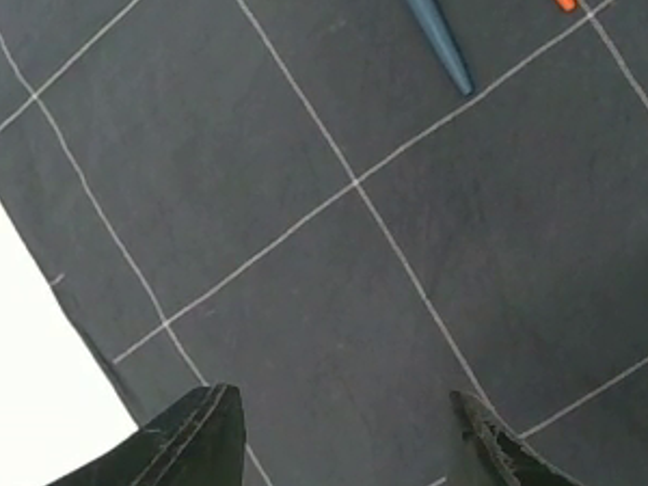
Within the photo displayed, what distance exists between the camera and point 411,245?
0.883 ft

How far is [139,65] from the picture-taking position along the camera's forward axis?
0.302 m

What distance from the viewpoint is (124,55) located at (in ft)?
0.999

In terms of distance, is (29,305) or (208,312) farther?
(29,305)

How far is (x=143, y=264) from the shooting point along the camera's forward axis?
1.004ft

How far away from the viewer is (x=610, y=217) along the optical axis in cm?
24.8

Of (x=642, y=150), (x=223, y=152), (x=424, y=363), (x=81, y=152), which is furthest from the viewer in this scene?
(x=81, y=152)

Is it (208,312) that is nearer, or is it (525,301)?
(525,301)

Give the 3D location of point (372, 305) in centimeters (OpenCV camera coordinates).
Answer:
(1.6, 2.1, 27.5)

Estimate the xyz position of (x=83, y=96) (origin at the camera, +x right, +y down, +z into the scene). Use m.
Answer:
(-0.086, -0.052, 0.312)

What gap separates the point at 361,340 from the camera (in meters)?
0.277

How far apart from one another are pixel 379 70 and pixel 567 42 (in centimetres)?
5.8

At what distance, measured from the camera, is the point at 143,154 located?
30.4 cm

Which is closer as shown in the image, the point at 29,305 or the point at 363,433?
the point at 363,433

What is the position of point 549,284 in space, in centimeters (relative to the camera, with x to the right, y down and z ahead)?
(6.9, 1.3, 25.5)

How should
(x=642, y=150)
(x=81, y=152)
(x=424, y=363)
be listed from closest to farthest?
(x=642, y=150)
(x=424, y=363)
(x=81, y=152)

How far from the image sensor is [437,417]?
0.269 meters

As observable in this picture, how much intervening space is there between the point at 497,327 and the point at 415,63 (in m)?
0.086

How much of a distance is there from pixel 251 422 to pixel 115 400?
0.057m

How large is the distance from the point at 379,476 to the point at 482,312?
0.217 ft

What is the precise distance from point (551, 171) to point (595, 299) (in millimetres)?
40

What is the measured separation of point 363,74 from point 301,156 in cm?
3.3

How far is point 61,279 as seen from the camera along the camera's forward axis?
321 millimetres
